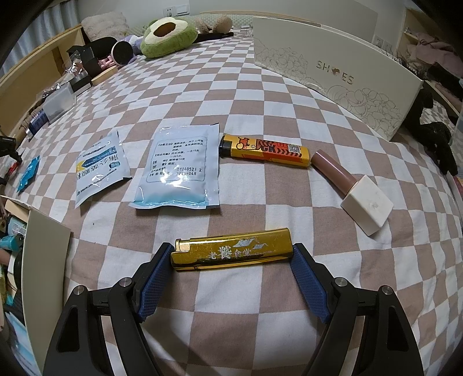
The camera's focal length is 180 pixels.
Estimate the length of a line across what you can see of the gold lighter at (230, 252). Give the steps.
True span ≈ 2.0 cm
Edges: (229, 235), (232, 266)
Span in the image = √((232 − 229)² + (266 − 235)²) = 31 px
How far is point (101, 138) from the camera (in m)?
0.180
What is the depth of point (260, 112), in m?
0.190
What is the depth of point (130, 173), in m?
0.145
